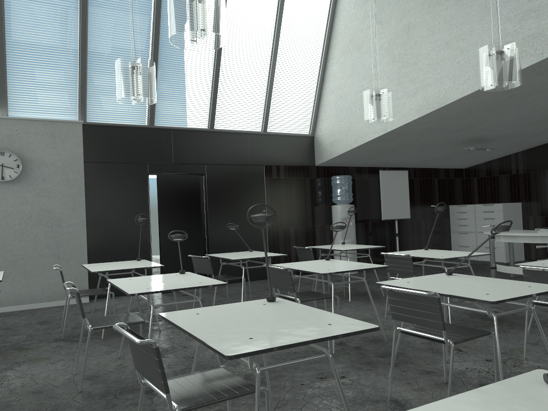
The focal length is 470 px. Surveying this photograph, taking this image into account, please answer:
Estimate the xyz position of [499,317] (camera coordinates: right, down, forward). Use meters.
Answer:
(2.29, 1.14, 4.84)

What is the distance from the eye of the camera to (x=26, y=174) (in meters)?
6.28

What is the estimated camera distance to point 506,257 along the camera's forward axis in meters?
9.24

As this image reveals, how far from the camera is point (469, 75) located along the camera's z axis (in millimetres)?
5827

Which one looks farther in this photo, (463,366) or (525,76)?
(525,76)

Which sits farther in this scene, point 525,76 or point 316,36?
point 316,36

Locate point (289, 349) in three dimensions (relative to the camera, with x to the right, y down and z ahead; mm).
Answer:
(132, 1210, 3982)

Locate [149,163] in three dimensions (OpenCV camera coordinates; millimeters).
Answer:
(-1918, -645, 7286)

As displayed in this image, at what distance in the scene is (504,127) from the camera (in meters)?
7.57

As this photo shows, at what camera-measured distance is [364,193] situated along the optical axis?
9282 mm

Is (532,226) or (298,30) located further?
(532,226)

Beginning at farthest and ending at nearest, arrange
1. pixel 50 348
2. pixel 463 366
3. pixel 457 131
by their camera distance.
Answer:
pixel 457 131
pixel 50 348
pixel 463 366

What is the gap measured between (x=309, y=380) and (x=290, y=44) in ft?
20.4

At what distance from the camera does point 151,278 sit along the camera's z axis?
3887 mm

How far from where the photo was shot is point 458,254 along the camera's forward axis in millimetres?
4837

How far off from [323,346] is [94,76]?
5.07 meters

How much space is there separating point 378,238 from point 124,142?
5.15 m

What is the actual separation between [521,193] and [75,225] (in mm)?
8278

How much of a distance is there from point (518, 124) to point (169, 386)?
7.21 metres

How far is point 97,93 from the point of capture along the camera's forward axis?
6.83 metres

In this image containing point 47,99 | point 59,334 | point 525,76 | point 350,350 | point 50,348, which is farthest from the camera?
point 47,99

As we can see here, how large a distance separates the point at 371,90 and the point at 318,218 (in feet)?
11.2

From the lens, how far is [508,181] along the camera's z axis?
9759mm
